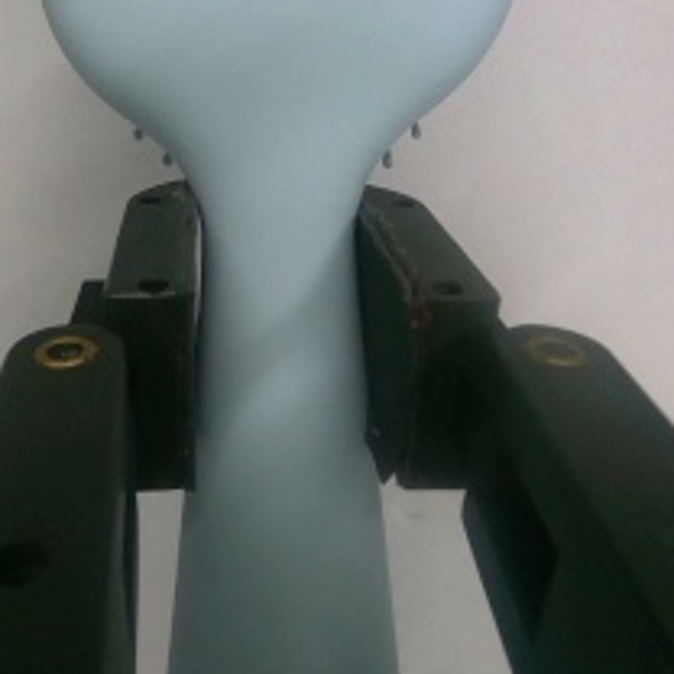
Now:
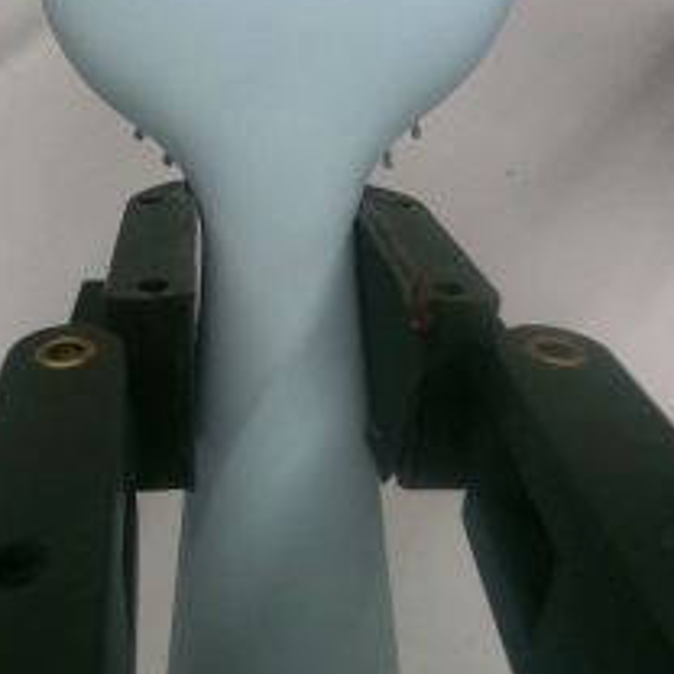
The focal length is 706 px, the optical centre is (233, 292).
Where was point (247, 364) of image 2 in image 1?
moved
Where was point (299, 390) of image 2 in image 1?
moved
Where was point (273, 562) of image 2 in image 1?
moved
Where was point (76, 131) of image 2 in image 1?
out of view
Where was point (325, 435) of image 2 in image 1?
moved
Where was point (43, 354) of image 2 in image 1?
on the gripper
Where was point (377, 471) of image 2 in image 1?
on the gripper
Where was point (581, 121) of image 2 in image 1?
out of view
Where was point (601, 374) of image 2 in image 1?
on the gripper
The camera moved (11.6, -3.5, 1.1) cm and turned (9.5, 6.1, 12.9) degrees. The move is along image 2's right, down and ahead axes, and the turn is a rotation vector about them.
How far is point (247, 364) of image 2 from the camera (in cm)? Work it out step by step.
Same point in image 1: it moved, so can't triangulate
Estimated depth ≈ 9.2 cm
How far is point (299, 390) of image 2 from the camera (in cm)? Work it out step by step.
Same point in image 1: it moved, so can't triangulate
Estimated depth ≈ 9.1 cm
